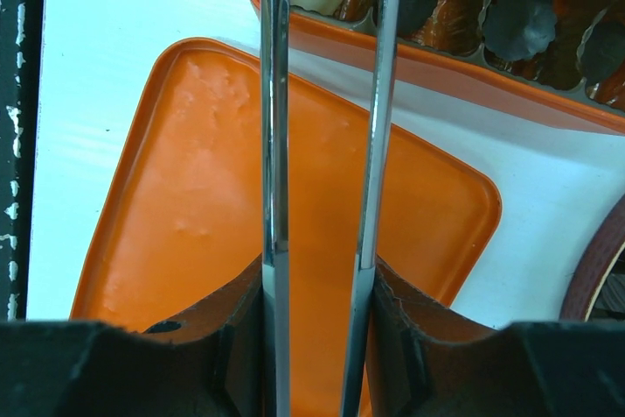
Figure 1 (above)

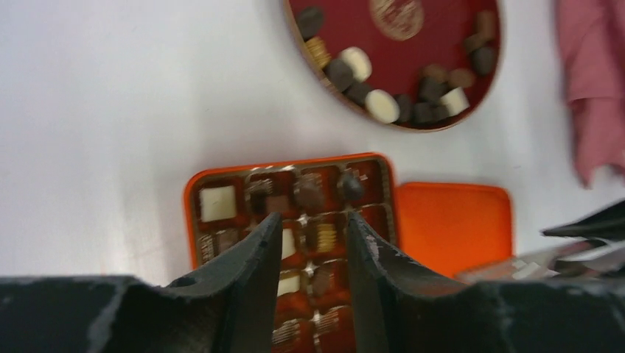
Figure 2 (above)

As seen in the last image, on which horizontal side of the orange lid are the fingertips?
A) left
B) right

A

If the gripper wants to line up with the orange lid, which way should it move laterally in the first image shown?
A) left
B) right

A

